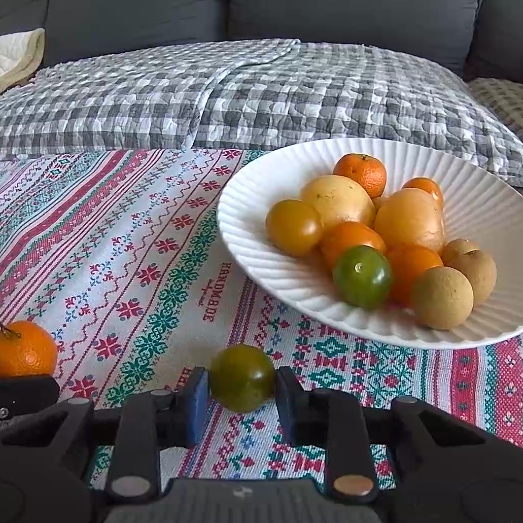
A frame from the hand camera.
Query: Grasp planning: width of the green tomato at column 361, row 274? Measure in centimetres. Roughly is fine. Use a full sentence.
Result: A gripper closing on the green tomato at column 361, row 274 needs an opening of about 3 centimeters.
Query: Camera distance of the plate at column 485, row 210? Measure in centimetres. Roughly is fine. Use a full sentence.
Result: As far as I can tell, the plate at column 485, row 210 is 22 centimeters from the camera.
